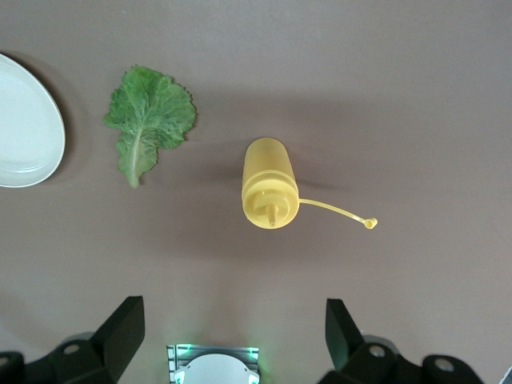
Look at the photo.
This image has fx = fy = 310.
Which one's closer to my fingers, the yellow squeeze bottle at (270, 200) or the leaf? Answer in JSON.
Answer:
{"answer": "yellow squeeze bottle"}
